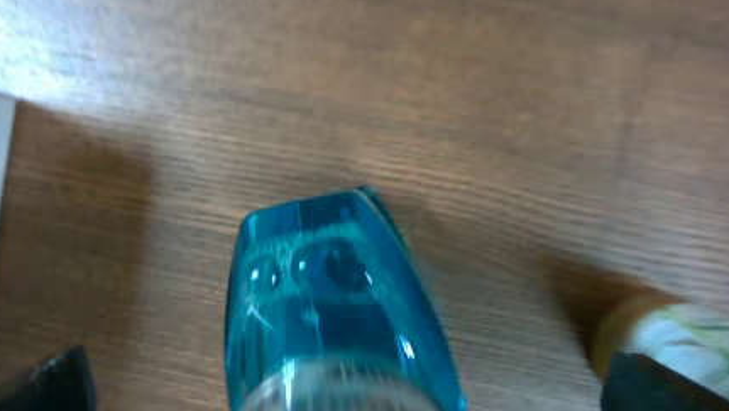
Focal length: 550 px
the surface at <714, 97> z-depth: 22 centimetres
distance camera to the surface at <65, 66>: 22 centimetres
the surface at <455, 195> distance from viewpoint: 22 centimetres
sensor-to-surface at <665, 308> distance: 20 centimetres
the surface at <435, 158> depth value: 22 centimetres
sensor-to-surface at <219, 173> distance: 22 centimetres
the surface at <721, 88> distance from lens: 22 centimetres
